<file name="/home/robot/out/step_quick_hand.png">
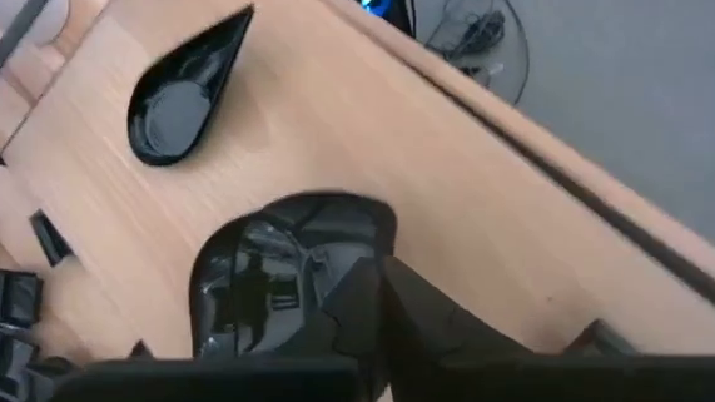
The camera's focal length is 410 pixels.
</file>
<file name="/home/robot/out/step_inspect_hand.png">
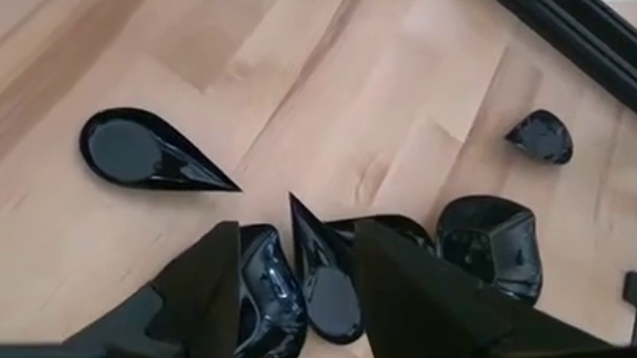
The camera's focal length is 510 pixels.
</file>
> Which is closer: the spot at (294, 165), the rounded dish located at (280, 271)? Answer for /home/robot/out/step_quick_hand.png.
The rounded dish located at (280, 271)
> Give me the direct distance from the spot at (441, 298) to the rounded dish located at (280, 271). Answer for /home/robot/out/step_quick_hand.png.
7.9 centimetres
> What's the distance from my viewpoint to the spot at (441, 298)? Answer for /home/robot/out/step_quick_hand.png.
7.9 centimetres
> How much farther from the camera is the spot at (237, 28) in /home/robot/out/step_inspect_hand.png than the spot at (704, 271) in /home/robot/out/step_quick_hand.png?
7.9 centimetres
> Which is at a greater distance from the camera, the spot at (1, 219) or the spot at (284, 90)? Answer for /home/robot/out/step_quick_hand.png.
The spot at (1, 219)
